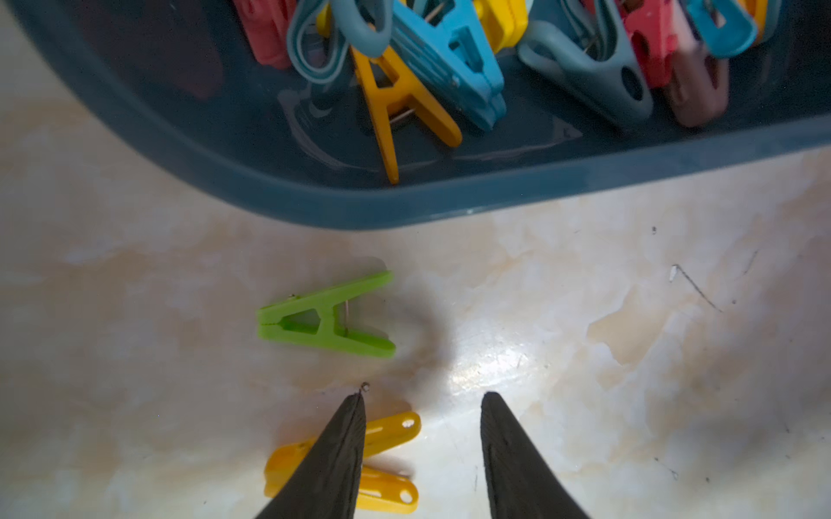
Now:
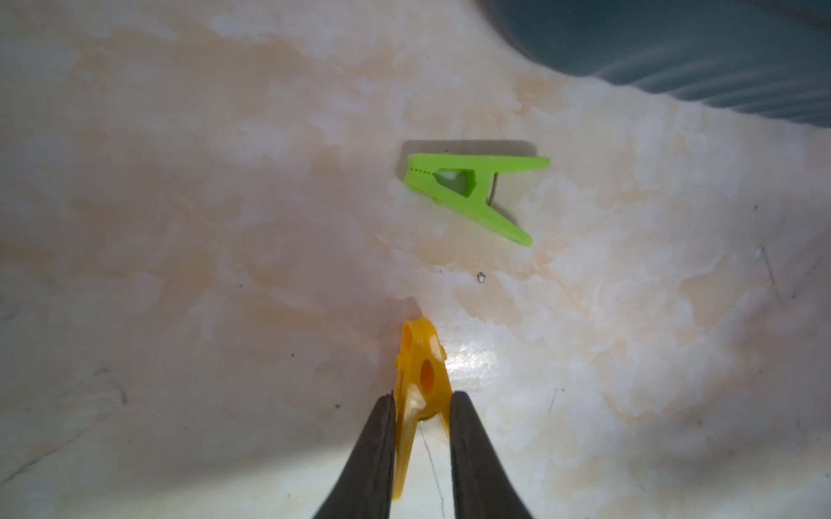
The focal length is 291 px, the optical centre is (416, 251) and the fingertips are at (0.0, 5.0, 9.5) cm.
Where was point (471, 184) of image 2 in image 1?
[319, 320]
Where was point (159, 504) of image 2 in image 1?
out of view
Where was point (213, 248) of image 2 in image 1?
[113, 433]
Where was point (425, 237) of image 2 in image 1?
[300, 369]
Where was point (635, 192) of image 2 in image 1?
[506, 260]
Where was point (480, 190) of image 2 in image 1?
[325, 324]
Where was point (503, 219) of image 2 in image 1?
[354, 342]
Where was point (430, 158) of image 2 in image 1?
[274, 309]
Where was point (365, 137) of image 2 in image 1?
[222, 302]
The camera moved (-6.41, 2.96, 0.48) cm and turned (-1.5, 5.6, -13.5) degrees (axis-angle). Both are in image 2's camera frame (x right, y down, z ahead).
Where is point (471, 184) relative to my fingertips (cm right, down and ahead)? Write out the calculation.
In image 1: (319, 320)
Lens distortion: small
Corrected for the turn = (319, 320) rotated by (1.5, -5.6, 13.5) degrees = (274, 286)
Disparity in x = 274 - 471 = -197 px
Pixels from centre = 274 - 416 = -142 px
Depth = (focal length * move right - pixels from centre * move ahead) / disparity = (291 * (-6.41) - (-142) * 0.48) / (-197) = (-1865.31 - (-68.16)) / (-197) = -1797.15 / (-197) = 9.1 cm
Right of the camera = (x - centre x) * depth / focal length = (471 - 416) * 9.1 / 291 = 1.7 cm
Down from the camera = (y - centre y) * depth / focal length = (184 - 251) * 9.1 / 291 = -2.1 cm
Offset = (right, down, depth) - fingertips = (1.7, -2.1, 9.1) - (0.0, 5.0, 9.5) = (1.7, -7.1, -0.4) cm
Is that point where the fingertips would close? no
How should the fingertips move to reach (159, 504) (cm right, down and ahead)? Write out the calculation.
In image 1: out of view, so can't triangulate
Estimated depth ≈ 9.0 cm
Right of the camera ≈ -7.9 cm
Down from the camera ≈ 7.3 cm
Offset = (right, down, depth) - fingertips = (-7.9, 7.3, 9.0) - (0.0, 5.0, 9.5) = (-7.9, 2.3, -0.5) cm
Is that point where the fingertips would close? no
